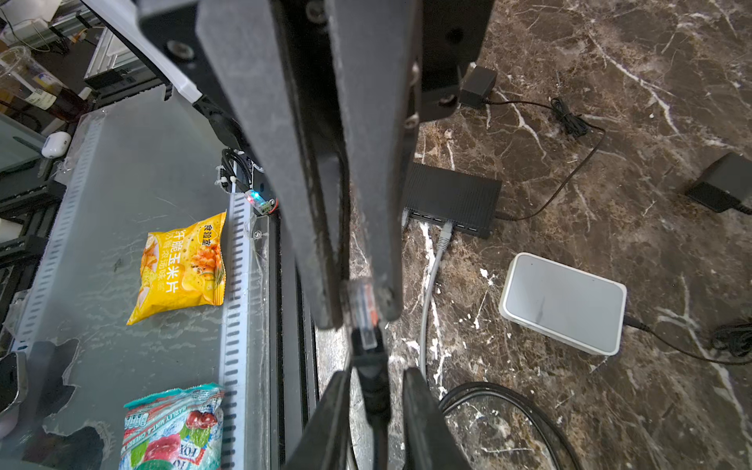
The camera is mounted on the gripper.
The approach depth from the fingertips to the white box located at (565, 300) is about 0.148 metres.
Measured sideways from the fingers, the position of the black switch located at (451, 195) is 0.098 metres right.
Relative to my fingers, the white box located at (565, 300) is on my right.
